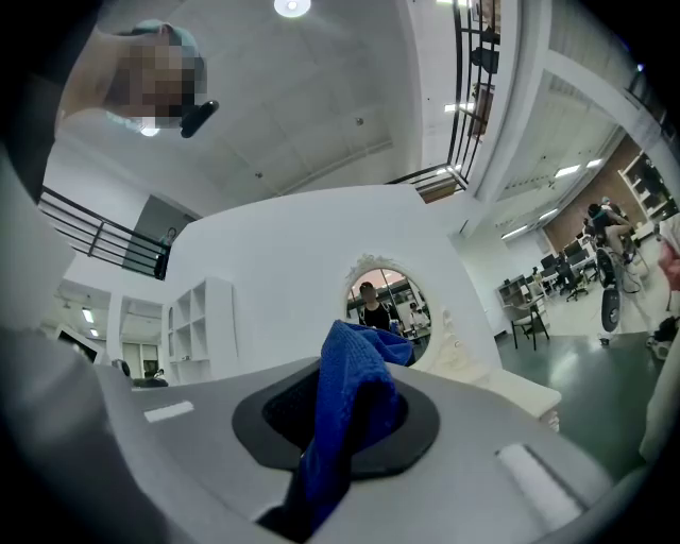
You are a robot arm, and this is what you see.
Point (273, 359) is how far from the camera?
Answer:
About 100.5 centimetres
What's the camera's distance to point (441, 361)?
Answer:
About 63.9 centimetres
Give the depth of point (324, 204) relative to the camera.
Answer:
About 122.7 centimetres
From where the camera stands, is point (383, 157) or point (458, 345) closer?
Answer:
Point (458, 345)
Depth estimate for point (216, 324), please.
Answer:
About 105.0 centimetres
